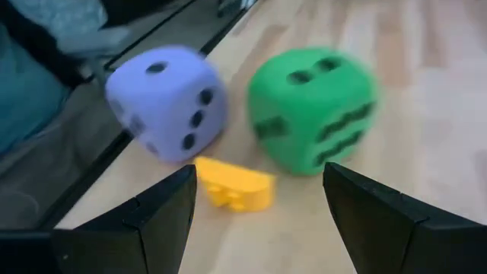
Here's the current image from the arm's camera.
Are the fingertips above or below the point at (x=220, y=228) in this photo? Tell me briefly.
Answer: The fingertips appear above the point at (x=220, y=228) in the photo.
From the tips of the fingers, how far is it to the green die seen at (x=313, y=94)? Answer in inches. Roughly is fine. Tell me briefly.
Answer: Roughly 3 inches.
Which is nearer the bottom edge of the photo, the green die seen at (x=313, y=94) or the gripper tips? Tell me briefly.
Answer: The gripper tips are nearer the bottom of the photo than the green die seen at (x=313, y=94).
